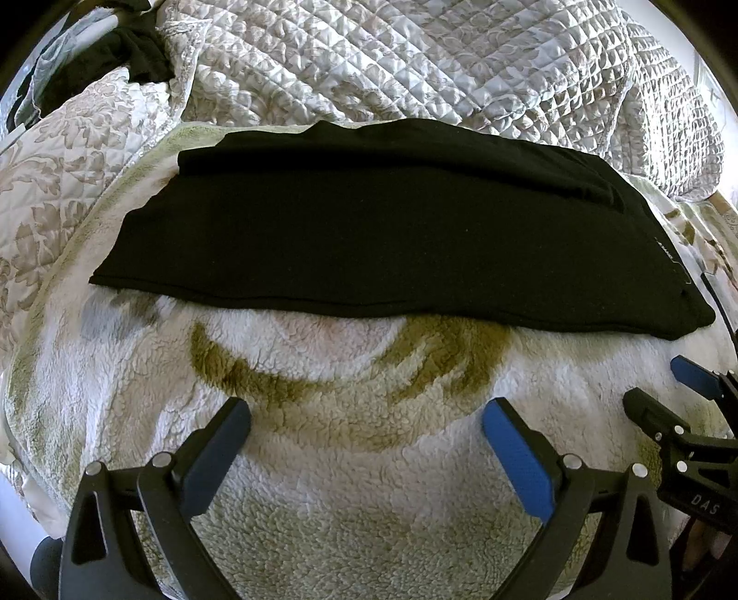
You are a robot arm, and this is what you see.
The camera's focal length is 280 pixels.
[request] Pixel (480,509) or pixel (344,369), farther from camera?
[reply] pixel (344,369)
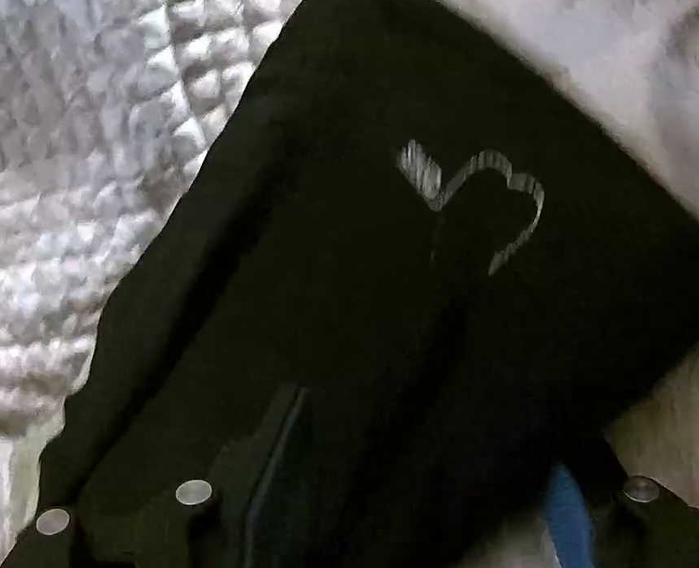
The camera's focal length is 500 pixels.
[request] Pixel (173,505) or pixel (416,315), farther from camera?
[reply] pixel (416,315)
